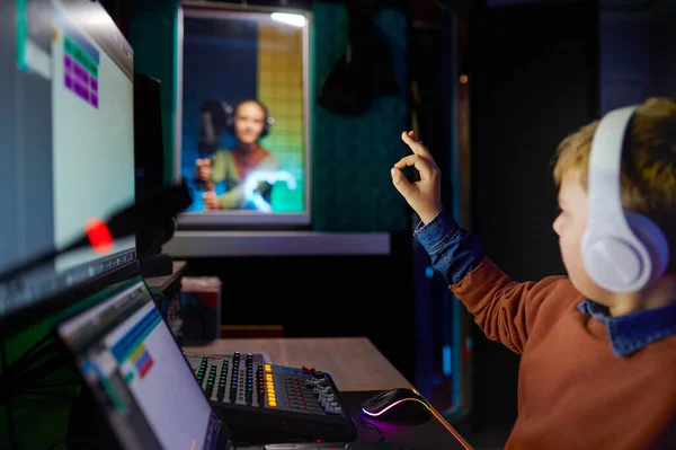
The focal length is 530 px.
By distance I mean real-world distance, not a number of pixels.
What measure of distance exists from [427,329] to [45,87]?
220 cm

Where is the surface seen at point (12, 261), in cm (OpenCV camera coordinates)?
(-32, 4, 52)

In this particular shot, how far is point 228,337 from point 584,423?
5.28 feet

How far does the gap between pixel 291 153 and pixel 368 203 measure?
0.45m

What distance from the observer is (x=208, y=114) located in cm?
251

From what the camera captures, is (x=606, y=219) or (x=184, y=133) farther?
(x=184, y=133)

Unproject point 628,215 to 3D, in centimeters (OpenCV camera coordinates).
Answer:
(31, -1, 56)

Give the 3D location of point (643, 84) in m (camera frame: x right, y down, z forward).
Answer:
(0.64, -0.29, 1.12)

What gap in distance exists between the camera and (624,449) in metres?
0.59

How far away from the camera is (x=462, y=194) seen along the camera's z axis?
2203mm

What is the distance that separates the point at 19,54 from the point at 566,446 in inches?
29.3

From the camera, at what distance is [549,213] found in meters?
1.02

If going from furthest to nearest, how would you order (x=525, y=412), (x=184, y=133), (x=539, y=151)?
(x=184, y=133)
(x=539, y=151)
(x=525, y=412)

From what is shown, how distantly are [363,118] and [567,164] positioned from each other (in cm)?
198

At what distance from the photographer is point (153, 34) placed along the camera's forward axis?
2395 millimetres

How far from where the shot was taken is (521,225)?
1.47 m

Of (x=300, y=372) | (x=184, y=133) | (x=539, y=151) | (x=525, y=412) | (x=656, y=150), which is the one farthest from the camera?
(x=184, y=133)

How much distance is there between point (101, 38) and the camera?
0.80 m

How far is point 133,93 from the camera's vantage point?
1058 millimetres

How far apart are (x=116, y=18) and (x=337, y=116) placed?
1039mm

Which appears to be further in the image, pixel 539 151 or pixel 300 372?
pixel 539 151

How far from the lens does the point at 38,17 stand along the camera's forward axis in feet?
1.86

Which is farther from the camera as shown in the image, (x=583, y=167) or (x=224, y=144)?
(x=224, y=144)
